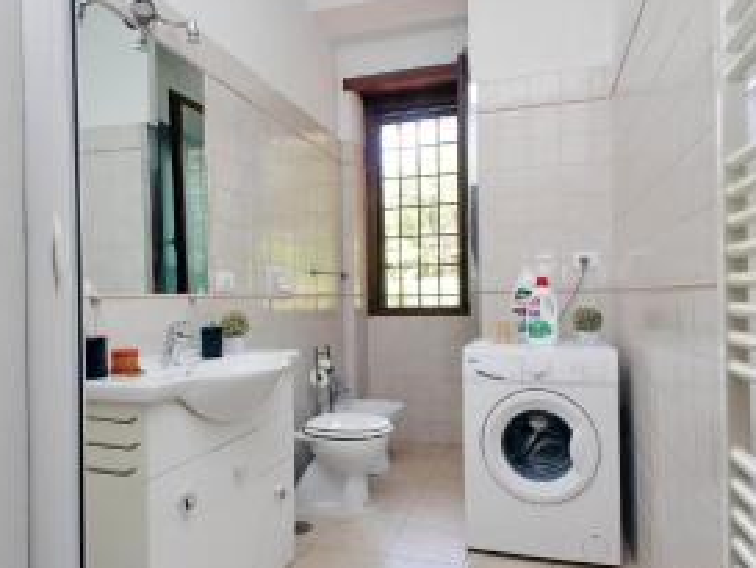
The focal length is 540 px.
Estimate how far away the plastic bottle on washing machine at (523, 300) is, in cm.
240.0
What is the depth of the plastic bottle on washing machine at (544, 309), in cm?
232.0
